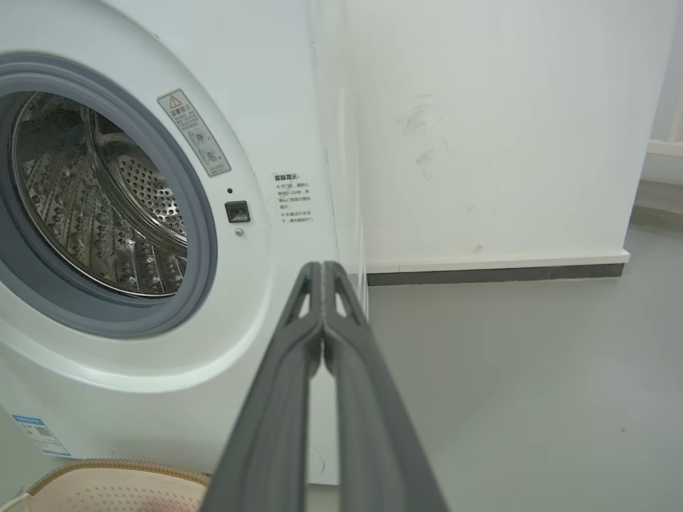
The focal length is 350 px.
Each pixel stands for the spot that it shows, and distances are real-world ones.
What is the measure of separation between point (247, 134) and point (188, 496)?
48.0cm

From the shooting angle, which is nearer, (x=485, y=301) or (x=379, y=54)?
(x=379, y=54)

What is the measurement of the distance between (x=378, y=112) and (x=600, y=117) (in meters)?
0.501

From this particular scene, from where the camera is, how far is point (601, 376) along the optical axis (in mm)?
706

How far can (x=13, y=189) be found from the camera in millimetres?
450

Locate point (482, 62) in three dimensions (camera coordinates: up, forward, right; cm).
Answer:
(43.2, 78.8, 31.3)

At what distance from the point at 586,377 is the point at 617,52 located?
2.243 feet

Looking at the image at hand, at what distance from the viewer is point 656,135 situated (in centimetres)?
125.6

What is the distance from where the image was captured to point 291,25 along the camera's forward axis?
10.04 inches

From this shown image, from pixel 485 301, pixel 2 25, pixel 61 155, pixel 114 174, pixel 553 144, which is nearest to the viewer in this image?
pixel 2 25

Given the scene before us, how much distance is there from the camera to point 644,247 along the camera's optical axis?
1.084 m

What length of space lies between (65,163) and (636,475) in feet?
3.763

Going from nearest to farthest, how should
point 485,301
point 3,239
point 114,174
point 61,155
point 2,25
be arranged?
1. point 2,25
2. point 3,239
3. point 61,155
4. point 114,174
5. point 485,301

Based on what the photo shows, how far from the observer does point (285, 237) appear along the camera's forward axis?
1.112ft

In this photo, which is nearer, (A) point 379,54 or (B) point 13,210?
(B) point 13,210

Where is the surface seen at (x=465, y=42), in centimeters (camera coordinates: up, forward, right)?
(47.1, 77.3, 27.2)

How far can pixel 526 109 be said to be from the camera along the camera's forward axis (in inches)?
32.31

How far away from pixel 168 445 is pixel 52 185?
525mm

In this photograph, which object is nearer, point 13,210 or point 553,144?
point 13,210

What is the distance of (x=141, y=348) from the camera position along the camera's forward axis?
465 millimetres

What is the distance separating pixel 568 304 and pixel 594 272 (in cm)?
15.1

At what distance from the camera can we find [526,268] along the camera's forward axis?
98.4 cm

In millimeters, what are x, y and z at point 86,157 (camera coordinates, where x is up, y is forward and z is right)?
(217, 719, -561)
